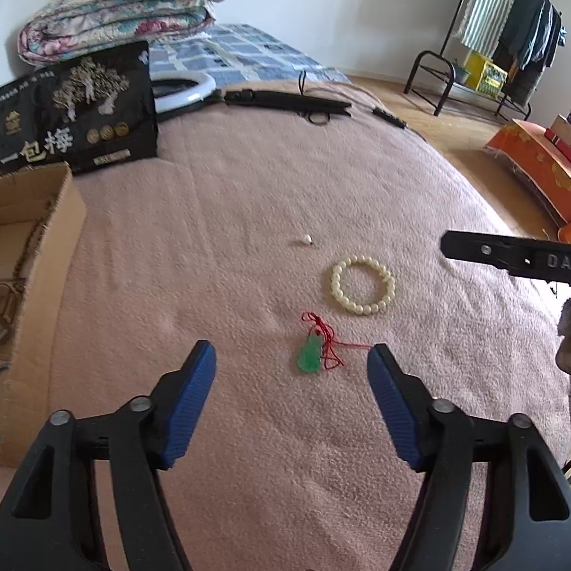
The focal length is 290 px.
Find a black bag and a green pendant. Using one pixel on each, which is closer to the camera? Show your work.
Black bag: pixel (86, 111), depth ≈ 23.9 cm
Green pendant: pixel (309, 361), depth ≈ 20.7 cm
Comparison: 20.7 < 23.9
Answer: green pendant
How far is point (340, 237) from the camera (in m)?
0.28
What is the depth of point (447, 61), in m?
1.22
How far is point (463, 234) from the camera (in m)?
0.16
